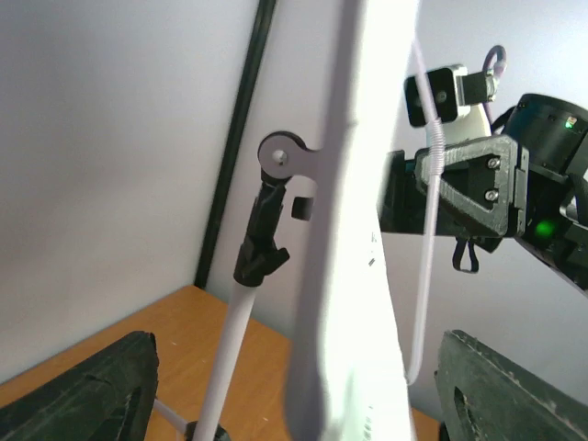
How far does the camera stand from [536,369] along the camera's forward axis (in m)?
0.733

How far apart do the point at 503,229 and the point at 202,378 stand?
659 mm

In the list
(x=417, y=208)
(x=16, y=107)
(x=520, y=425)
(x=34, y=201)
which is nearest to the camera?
(x=520, y=425)

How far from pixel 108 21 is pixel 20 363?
22.97 inches

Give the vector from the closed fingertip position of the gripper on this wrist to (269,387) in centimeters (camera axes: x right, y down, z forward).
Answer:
(-4.6, 31.0, 65.0)

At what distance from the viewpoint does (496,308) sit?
29.23 inches

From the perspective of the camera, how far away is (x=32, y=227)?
542 mm

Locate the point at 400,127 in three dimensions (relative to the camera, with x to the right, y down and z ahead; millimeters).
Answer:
(227, -197, 747)

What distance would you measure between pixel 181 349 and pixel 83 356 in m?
0.187

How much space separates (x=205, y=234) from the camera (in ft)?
3.258

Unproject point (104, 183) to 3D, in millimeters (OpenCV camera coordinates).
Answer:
(-328, -67, 628)

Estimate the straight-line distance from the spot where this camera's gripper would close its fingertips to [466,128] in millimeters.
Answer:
247

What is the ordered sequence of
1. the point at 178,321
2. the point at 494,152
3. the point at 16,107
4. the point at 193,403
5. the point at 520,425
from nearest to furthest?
1. the point at 520,425
2. the point at 494,152
3. the point at 16,107
4. the point at 193,403
5. the point at 178,321

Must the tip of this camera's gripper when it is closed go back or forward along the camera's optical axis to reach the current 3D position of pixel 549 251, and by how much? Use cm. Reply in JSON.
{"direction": "forward", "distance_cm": 20.9}

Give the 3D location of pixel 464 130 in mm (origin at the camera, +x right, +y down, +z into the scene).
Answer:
(133, -70, 274)

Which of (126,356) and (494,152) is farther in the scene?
(494,152)

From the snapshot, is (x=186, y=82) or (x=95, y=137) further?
(x=186, y=82)

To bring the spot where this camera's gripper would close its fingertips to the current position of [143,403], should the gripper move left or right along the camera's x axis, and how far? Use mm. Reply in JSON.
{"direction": "left", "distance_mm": 37}

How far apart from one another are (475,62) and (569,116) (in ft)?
1.565

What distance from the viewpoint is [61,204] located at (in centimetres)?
56.9

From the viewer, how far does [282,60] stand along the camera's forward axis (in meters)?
0.842

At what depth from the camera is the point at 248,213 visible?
954 mm

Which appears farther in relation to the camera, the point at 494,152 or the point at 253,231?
the point at 253,231

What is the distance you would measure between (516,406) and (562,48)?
0.790 metres

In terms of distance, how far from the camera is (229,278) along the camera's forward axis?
1017 mm

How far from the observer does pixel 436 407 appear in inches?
32.65

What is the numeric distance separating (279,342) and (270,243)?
687 millimetres
